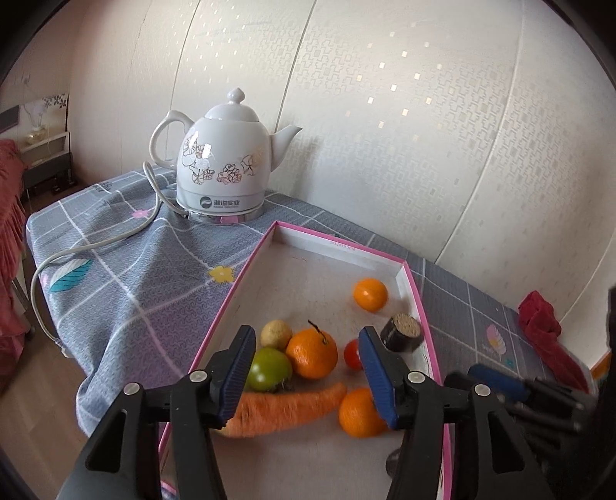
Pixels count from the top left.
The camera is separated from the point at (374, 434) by 12.7 cm.
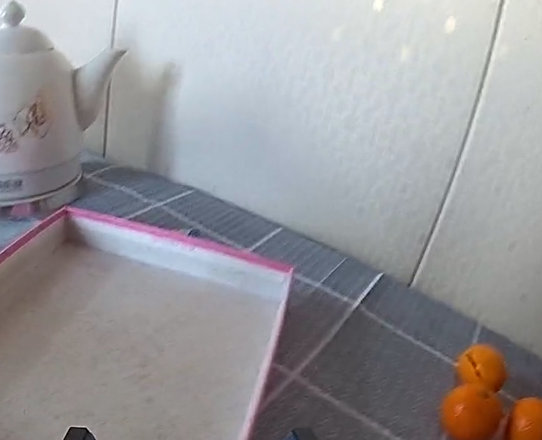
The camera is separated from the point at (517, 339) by 38.9 cm.
